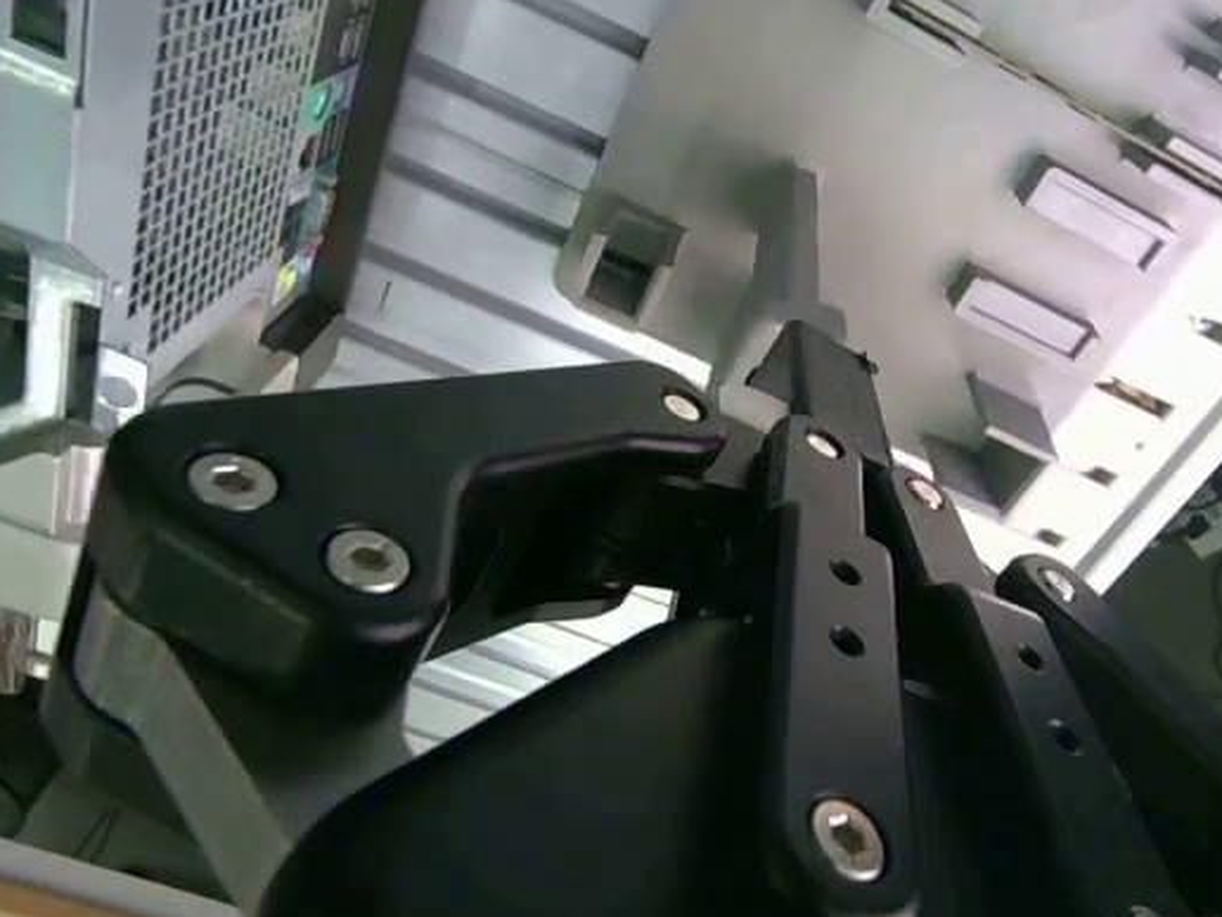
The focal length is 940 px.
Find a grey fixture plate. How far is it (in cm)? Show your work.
Pixel: (766, 72)
Edge pixels: (658, 25), (1188, 255)
Apparent size = √((1188 - 658)² + (255 - 25)²) = 578 px
True size ≈ 21.4 cm
Depth = focal length × true size / apparent size = 940 × 21.4 / 578 = 34.8 cm
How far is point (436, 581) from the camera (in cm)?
7.5
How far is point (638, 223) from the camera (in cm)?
34.9
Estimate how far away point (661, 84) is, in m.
0.333
